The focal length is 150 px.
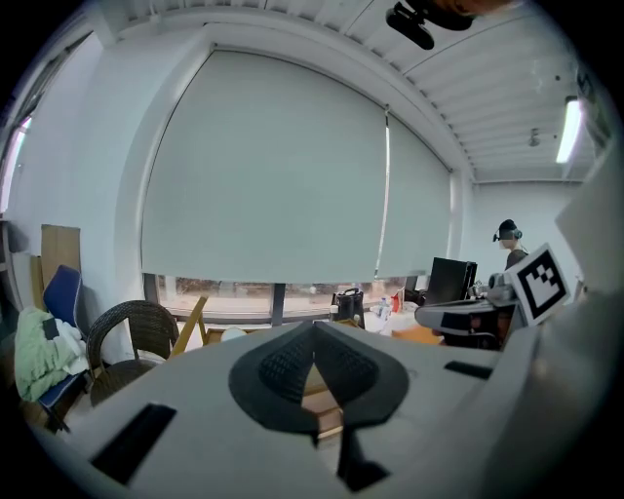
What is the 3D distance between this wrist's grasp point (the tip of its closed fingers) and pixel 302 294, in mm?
1273

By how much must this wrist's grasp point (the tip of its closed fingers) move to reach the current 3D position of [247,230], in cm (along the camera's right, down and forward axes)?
(-38.4, -16.4, 70.6)

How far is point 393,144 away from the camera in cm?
121.5

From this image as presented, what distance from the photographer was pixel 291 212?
0.91m

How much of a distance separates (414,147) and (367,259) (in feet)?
5.17

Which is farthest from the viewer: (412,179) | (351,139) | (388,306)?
(412,179)

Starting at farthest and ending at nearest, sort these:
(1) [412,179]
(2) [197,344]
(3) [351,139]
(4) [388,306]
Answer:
(1) [412,179] → (4) [388,306] → (3) [351,139] → (2) [197,344]

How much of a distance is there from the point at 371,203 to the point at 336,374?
126.8 centimetres

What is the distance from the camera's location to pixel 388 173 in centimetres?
120.6

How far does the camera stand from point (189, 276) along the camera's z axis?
2.341ft

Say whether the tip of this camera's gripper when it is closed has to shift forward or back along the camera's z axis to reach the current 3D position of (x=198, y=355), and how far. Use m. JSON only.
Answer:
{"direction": "back", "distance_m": 0.058}

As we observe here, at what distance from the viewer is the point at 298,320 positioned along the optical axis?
3.680ft

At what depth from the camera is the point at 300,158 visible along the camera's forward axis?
0.88 m

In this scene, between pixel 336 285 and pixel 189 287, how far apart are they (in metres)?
1.31

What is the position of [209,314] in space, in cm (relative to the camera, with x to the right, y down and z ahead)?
(-75.3, 47.8, 90.5)

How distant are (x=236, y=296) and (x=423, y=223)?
7.042 feet

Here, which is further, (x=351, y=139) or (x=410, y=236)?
(x=410, y=236)

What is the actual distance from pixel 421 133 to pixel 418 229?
1333mm

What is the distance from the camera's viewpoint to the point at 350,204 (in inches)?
42.04

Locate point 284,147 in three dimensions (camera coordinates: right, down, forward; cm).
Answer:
(-17.6, -65.8, 83.1)

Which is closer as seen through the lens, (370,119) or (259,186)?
(259,186)

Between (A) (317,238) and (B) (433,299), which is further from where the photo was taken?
(B) (433,299)

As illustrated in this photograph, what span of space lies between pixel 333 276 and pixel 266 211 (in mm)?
655

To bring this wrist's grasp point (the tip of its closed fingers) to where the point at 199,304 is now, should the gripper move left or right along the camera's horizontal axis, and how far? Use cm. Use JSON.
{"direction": "left", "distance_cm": 39.4}

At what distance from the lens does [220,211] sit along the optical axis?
745 mm

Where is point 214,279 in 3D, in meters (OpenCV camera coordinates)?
(-0.571, 0.177, 0.772)

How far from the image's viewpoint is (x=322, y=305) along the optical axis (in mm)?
1356
